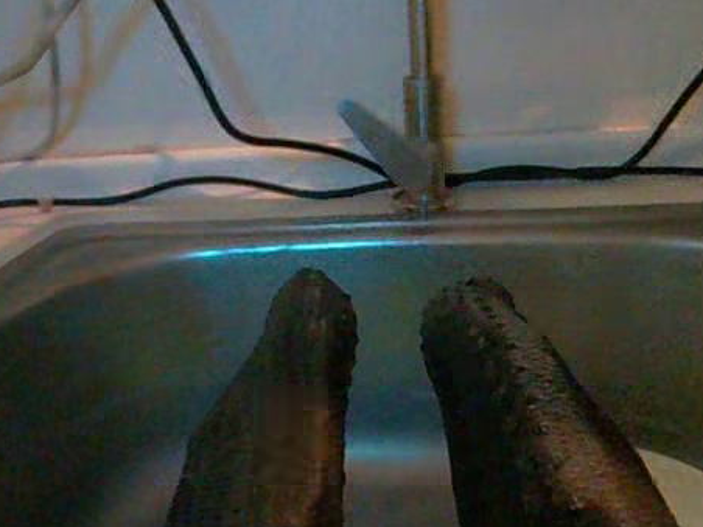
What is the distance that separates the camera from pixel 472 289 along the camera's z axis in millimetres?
92

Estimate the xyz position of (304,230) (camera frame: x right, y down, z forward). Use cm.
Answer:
(-3.2, -2.2, 41.1)

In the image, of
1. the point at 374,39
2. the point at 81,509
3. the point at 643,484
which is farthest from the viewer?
the point at 374,39

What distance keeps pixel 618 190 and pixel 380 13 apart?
20.3cm

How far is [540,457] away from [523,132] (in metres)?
0.422

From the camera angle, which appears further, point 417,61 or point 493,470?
point 417,61

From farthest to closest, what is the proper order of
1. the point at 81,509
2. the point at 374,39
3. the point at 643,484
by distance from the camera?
the point at 374,39 → the point at 81,509 → the point at 643,484

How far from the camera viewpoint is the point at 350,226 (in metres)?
0.410

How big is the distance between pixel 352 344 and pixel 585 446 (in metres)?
0.038

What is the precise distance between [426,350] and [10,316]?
1.031 feet

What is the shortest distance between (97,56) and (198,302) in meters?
0.204

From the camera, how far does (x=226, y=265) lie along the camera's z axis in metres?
0.402

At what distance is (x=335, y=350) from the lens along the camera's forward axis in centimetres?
8.2

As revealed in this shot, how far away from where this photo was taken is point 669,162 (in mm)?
443

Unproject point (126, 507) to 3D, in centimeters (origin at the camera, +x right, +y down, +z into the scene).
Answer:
(-14.3, 15.5, 39.4)

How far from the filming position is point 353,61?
1.422 ft

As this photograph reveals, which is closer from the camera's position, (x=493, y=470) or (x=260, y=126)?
(x=493, y=470)

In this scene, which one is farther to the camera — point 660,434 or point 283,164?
point 283,164

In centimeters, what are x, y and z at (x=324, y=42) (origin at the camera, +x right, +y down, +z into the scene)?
(-1.9, -15.4, 43.0)

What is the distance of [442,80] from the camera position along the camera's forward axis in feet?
1.275

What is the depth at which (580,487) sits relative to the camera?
5.9 centimetres

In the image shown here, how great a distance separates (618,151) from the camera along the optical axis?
0.445 metres

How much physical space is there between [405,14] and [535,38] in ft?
0.300
